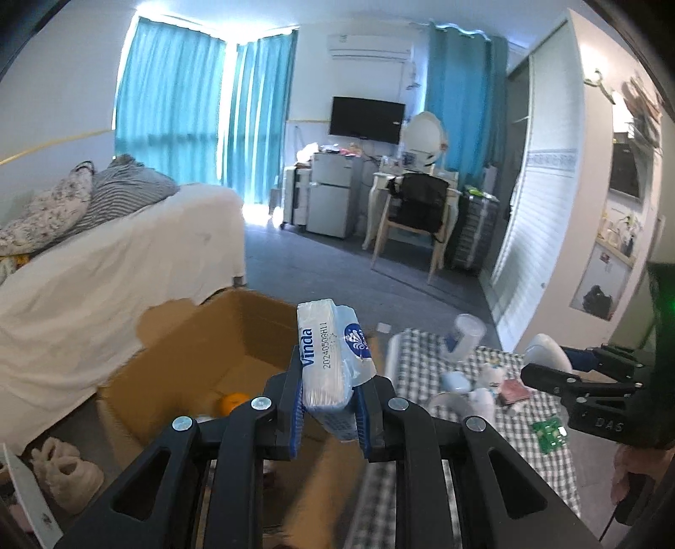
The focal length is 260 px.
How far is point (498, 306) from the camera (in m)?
1.509
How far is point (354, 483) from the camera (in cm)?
25.0
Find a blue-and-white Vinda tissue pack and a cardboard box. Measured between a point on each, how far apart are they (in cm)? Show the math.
Blue-and-white Vinda tissue pack: at (336, 357), depth ≈ 10.1 cm
Cardboard box: at (223, 346), depth ≈ 40.6 cm
Gap in the image plane ≈ 18.9 cm
Depth gap = 40.6 - 10.1 = 30.5 cm
Straight-line distance = √(gap in the image plane² + depth gap²) = √(18.9² + 30.5²) = 35.9 cm
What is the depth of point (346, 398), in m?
0.089
